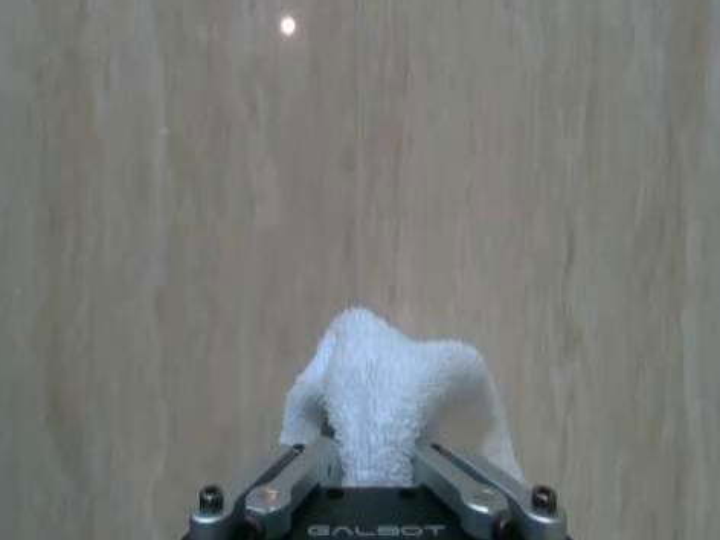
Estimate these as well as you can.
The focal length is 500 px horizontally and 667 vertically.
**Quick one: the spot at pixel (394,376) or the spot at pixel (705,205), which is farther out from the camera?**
The spot at pixel (705,205), by depth.

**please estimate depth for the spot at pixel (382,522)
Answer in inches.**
It's about 5.2 inches away.

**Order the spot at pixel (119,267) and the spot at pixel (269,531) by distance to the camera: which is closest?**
Should be the spot at pixel (269,531).

